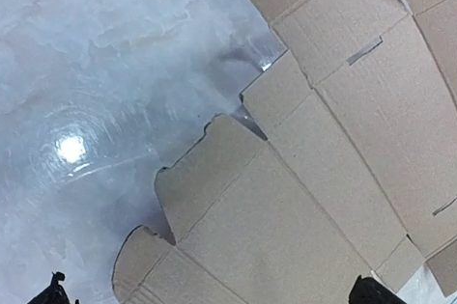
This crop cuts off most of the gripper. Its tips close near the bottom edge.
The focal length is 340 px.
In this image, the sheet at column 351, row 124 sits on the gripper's right.
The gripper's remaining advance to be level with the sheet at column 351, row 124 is 15.0 cm.
